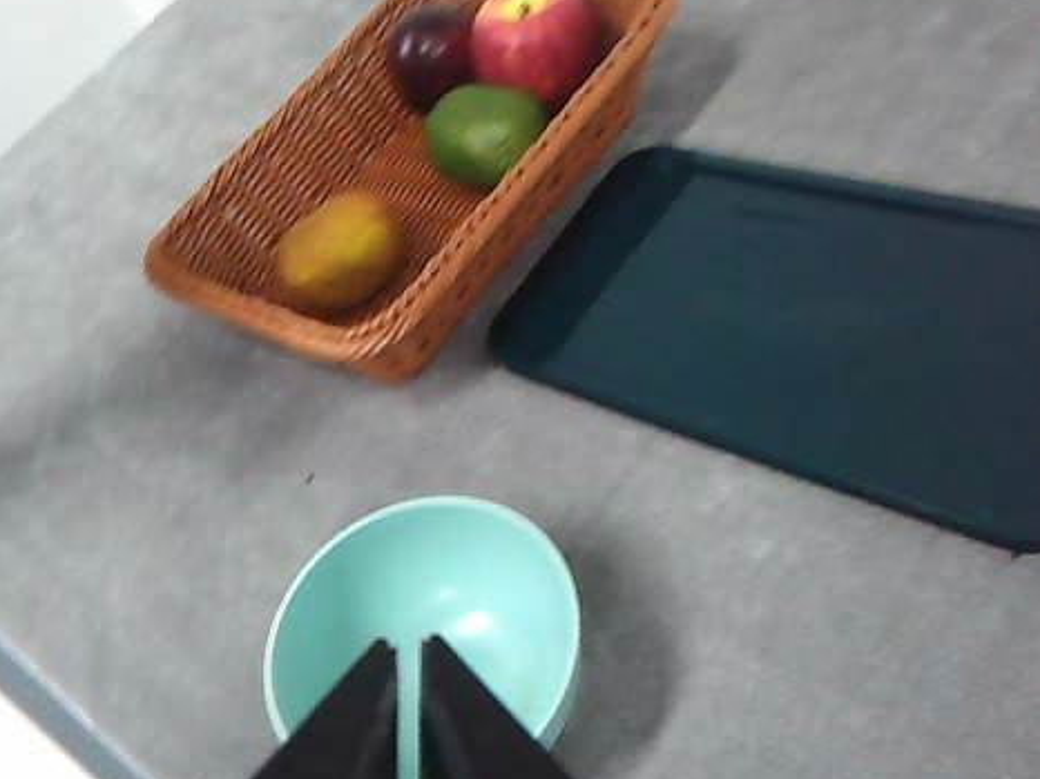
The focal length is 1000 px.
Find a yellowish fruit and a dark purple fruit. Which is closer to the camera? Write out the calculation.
Yellowish fruit: at (335, 248), depth ≈ 52.3 cm
Dark purple fruit: at (431, 54), depth ≈ 57.5 cm
Compare the depths: 52.3 < 57.5
Closer to the camera: yellowish fruit
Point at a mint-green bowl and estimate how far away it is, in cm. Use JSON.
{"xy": [458, 570], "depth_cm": 41.4}
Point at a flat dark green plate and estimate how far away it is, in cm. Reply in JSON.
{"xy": [813, 333], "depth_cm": 44.7}
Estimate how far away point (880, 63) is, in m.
0.539
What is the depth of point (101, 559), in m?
0.518
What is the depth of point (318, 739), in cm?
9.5
